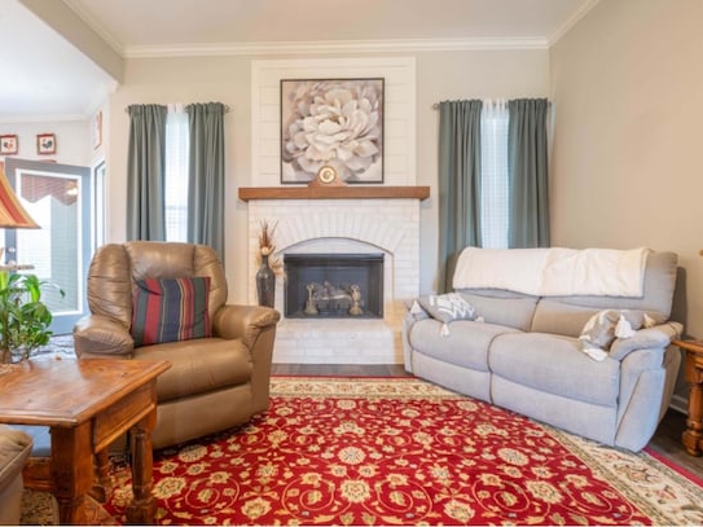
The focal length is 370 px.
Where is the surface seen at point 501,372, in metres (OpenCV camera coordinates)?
(0.91, 0.67, 2.32)

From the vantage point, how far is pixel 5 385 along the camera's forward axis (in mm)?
1075

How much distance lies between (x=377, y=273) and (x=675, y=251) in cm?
224

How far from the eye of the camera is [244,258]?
369cm

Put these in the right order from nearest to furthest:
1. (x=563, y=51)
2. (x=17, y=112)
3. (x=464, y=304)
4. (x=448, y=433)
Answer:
(x=448, y=433) → (x=464, y=304) → (x=563, y=51) → (x=17, y=112)

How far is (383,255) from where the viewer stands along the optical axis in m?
3.69

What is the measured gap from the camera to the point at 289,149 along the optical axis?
3.62m

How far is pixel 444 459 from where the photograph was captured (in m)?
1.80

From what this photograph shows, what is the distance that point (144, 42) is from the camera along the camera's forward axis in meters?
3.45

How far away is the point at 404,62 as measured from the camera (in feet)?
12.0

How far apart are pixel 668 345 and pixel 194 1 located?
12.9 ft

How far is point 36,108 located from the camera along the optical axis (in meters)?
4.15

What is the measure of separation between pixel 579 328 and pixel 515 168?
169 cm

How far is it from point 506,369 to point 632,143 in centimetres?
195

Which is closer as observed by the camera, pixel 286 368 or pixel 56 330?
pixel 286 368

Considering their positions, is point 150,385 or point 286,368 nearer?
point 150,385

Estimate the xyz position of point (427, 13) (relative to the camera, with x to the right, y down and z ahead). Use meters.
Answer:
(0.65, -2.15, 3.22)

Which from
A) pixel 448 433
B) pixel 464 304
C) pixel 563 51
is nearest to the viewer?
pixel 448 433

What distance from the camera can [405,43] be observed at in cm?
364

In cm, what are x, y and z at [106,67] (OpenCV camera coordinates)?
(-230, -184, 332)

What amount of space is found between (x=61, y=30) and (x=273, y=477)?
3.60 m

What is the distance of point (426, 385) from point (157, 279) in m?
2.02

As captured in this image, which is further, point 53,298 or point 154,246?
point 53,298
